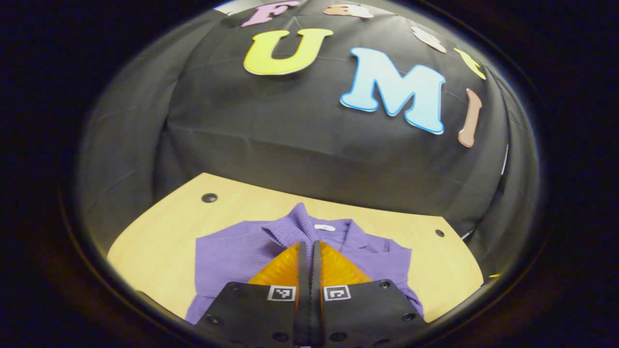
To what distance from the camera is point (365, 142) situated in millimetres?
481

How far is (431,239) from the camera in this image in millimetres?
410

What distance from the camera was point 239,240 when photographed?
0.845 ft

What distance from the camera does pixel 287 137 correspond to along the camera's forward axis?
52.1 centimetres

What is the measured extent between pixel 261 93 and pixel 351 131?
0.37 meters

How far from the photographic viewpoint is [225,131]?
553 mm

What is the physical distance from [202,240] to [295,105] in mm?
521

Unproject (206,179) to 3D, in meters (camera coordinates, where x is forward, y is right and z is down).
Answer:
(0.547, -0.430, 0.009)

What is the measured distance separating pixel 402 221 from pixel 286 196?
0.47m

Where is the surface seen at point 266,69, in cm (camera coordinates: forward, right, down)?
(45.2, -16.8, -48.3)

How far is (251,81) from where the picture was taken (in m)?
0.47

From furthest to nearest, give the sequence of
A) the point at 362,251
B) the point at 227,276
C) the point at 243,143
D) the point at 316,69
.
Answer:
the point at 243,143 > the point at 316,69 > the point at 362,251 > the point at 227,276

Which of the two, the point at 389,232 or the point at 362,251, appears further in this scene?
the point at 389,232

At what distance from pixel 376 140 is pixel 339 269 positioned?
0.49m

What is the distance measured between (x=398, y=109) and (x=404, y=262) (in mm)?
527

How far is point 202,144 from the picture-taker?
0.59 m

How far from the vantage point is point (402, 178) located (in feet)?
1.70

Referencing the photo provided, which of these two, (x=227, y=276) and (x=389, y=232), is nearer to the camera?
(x=227, y=276)

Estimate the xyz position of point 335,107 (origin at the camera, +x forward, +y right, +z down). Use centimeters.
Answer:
(45.4, 8.7, -26.0)

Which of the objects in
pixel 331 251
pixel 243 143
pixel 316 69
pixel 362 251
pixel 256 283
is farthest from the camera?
pixel 243 143

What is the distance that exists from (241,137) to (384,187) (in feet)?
1.97

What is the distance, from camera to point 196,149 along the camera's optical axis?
610 mm

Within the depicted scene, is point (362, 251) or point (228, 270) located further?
point (362, 251)
